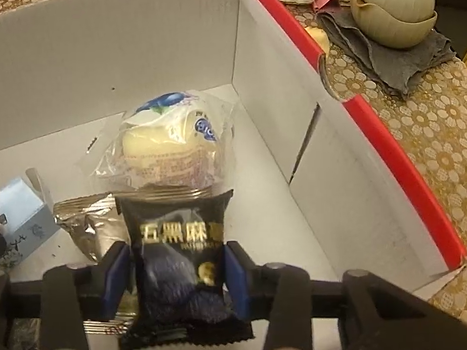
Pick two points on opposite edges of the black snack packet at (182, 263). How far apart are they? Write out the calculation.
Physical span ≈ 5.2 cm
Endpoints: (179, 198), (186, 342)
Span in pixels = sqrt((186 - 179)^2 + (342 - 198)^2) = 144 px
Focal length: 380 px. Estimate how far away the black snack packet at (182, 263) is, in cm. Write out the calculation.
Depth = focal length * physical span / span in pixels = 380 * 5.2 / 144 = 13.7 cm
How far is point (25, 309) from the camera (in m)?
0.08
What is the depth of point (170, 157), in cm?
21.2
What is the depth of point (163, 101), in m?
0.22
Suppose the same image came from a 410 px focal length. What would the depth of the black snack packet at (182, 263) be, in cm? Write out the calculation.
Depth = focal length * physical span / span in pixels = 410 * 5.2 / 144 = 14.8 cm
